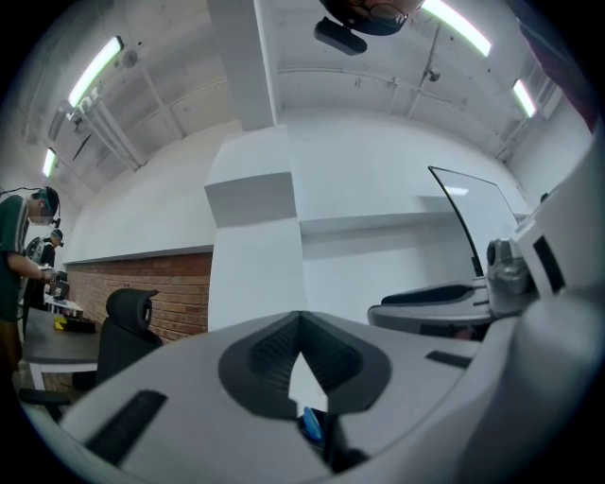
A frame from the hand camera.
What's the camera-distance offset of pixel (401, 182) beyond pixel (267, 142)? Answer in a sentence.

Relative to the camera, pixel (401, 182) is deeper than pixel (267, 142) by 4.1 inches.

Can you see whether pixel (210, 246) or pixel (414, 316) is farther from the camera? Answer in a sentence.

As for pixel (210, 246) and pixel (414, 316), the farther away is pixel (210, 246).

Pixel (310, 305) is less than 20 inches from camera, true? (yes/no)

no

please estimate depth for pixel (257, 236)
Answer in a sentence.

The depth of pixel (257, 236) is 23.8 inches.

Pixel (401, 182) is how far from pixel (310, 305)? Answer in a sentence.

A string stretched from pixel (310, 305) to pixel (401, 182) would measure 36.1 inches.

